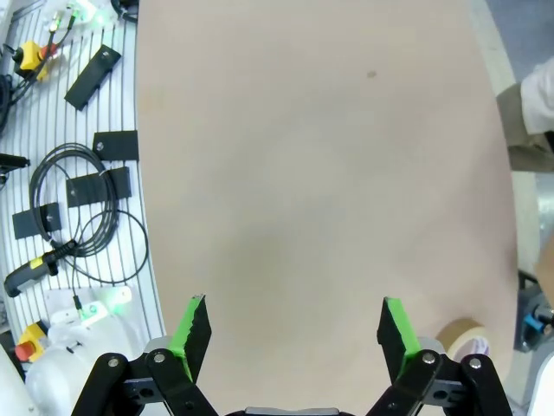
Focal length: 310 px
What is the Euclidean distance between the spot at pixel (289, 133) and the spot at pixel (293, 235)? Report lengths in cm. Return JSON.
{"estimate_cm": 14.0}
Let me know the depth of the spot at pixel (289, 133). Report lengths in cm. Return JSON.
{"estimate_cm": 42.6}
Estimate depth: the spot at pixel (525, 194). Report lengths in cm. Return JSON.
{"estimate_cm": 132.4}
